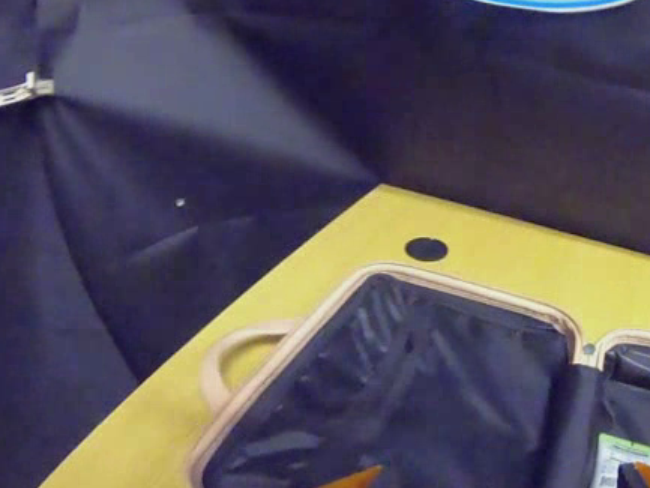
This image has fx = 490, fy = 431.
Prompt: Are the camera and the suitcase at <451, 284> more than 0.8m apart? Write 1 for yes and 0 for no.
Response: 0

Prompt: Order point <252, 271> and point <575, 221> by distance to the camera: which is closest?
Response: Point <575, 221>.

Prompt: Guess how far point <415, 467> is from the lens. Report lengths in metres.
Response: 0.297m.

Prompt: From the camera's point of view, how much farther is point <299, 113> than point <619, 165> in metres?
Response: 0.228m.

